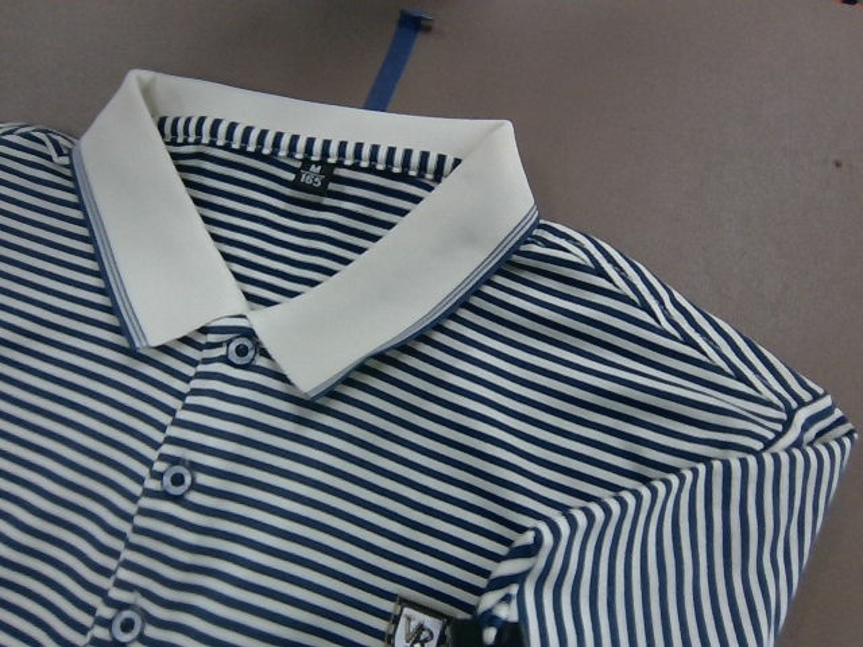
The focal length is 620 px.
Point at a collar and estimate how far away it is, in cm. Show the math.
Position in the image: (171, 283)
Edges: (88, 214), (492, 271)
Span in pixels = sqrt((492 - 88)**2 + (271 - 214)**2) = 408 px
Real span ~ 16.1 cm
Distance = focal length * real span / span in pixels = 620 * 16.1 / 408 = 24.5 cm
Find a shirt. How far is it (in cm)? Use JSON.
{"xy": [331, 398], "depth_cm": 23.0}
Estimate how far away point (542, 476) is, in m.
0.22
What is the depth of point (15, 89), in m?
0.28
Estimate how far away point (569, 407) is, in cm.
22.4
